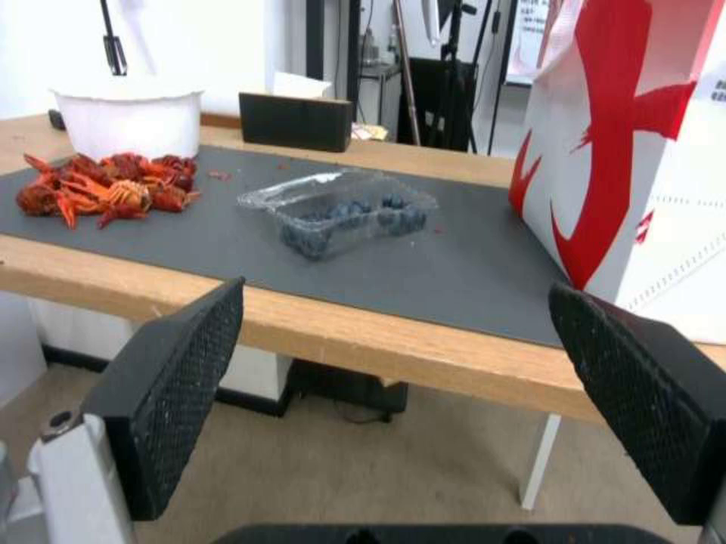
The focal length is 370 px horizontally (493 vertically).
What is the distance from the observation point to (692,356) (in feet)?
0.261

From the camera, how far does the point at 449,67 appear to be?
1.844m

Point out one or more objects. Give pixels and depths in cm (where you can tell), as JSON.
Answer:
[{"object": "container", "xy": [356, 214]}, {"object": "bag", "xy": [643, 152], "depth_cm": 29.1}]

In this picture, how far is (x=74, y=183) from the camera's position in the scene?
481 mm

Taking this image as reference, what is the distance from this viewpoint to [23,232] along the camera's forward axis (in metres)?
0.406

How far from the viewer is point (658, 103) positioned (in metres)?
0.278

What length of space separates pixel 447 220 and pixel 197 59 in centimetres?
72.8

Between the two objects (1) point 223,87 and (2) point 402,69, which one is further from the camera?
(2) point 402,69

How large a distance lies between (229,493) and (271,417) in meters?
0.241

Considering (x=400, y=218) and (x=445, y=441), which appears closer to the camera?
(x=400, y=218)

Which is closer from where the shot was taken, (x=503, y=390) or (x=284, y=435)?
(x=503, y=390)

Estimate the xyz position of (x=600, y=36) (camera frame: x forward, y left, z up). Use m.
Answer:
(0.336, -0.218, 0.164)

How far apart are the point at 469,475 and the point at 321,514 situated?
46.8 centimetres

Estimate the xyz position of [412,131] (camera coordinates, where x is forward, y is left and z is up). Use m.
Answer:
(2.690, -0.351, 0.778)

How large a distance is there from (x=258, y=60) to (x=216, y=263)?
0.635 meters

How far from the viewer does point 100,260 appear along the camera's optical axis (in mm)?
374

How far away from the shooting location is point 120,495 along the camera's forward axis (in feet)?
0.218

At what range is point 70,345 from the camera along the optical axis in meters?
1.402
